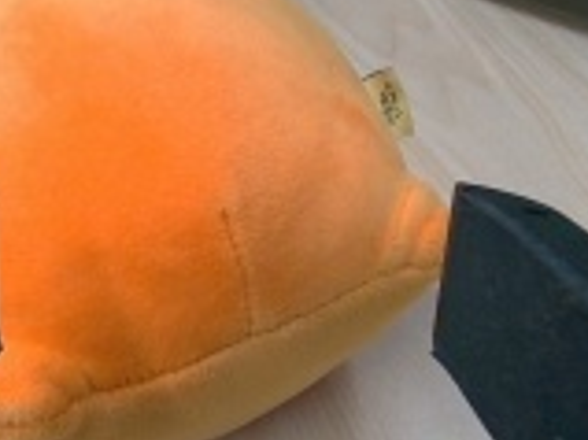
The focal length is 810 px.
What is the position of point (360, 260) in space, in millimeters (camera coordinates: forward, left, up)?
(164, -12, -8)

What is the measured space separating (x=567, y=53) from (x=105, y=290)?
22.9cm

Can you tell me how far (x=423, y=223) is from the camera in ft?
0.56

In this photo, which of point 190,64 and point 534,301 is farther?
point 190,64

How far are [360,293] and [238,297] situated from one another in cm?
2.8

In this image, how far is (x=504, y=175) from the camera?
0.893 ft

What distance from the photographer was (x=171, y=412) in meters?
0.15

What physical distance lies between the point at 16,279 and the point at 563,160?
19.4 cm

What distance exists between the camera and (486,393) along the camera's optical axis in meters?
0.10

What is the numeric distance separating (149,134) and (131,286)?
2.9cm

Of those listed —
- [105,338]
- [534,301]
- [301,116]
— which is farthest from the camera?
[301,116]

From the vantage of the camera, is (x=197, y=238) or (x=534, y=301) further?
(x=197, y=238)

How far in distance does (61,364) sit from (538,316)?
84 mm

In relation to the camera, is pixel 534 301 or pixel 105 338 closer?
pixel 534 301

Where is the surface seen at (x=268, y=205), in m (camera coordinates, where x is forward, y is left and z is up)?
(0.153, 0.005, 0.003)

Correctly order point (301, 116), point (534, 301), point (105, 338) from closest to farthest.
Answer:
point (534, 301) → point (105, 338) → point (301, 116)

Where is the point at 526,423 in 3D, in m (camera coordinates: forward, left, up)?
(0.091, -0.024, -0.021)

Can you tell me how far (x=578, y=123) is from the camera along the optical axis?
289mm

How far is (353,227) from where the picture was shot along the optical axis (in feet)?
0.53

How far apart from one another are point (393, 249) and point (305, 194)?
2.3 centimetres

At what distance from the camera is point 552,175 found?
27.2 centimetres

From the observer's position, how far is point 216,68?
159mm

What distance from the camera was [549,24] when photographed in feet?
1.07
